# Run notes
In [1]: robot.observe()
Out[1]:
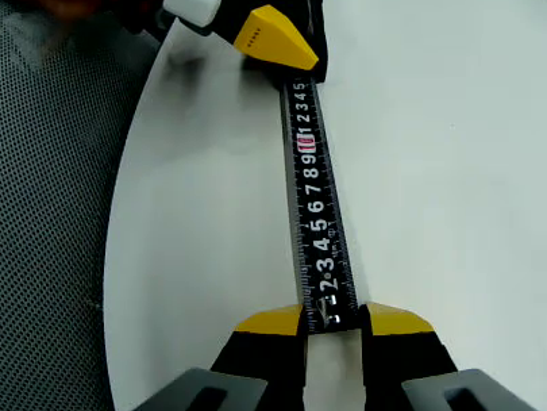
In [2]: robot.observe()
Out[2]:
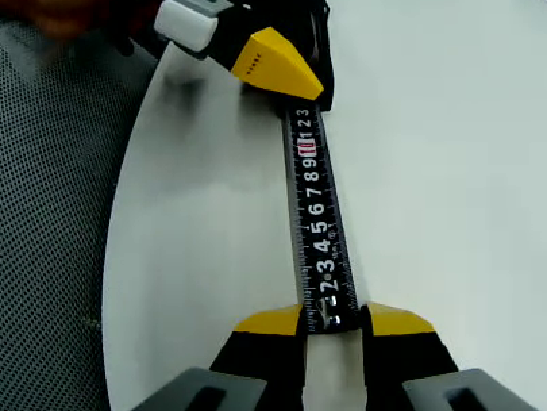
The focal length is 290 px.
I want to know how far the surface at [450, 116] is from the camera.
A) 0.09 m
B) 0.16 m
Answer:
B) 0.16 m
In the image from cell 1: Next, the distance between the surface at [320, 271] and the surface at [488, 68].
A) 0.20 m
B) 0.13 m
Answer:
A) 0.20 m
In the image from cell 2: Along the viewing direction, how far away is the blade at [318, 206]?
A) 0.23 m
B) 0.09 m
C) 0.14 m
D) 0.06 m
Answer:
C) 0.14 m
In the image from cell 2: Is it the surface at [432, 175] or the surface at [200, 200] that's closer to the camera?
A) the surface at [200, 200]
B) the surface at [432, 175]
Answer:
B) the surface at [432, 175]
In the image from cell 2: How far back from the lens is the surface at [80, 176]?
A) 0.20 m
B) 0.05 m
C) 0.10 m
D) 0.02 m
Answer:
A) 0.20 m
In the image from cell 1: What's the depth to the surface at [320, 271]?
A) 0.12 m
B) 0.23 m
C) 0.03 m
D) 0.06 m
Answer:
A) 0.12 m
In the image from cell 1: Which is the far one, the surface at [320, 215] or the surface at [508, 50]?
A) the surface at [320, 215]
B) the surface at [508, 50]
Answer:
B) the surface at [508, 50]
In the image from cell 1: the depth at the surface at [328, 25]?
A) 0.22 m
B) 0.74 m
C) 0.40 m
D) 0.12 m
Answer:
A) 0.22 m
